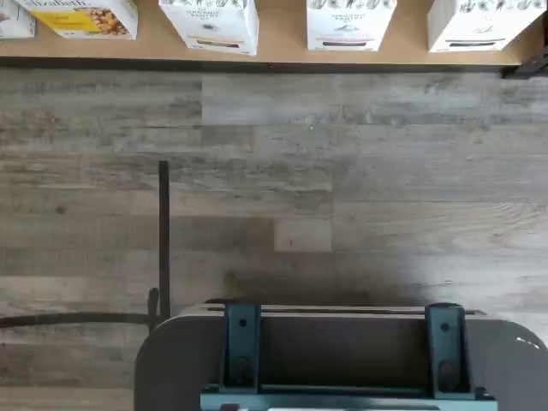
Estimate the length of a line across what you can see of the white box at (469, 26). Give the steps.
Real size ≈ 15.2 cm
Opposite edges: (428, 26), (527, 26)
Apparent size = 527 - 428 = 99 px
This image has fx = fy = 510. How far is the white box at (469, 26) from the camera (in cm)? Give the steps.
Depth = focal length × real size / apparent size = 510 × 15.2 / 99 = 78.3 cm
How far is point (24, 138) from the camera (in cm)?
98.7
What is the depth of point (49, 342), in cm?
97.4
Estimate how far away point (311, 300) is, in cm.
94.8
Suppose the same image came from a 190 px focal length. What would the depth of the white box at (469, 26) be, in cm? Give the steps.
Depth = focal length × real size / apparent size = 190 × 15.2 / 99 = 29.2 cm
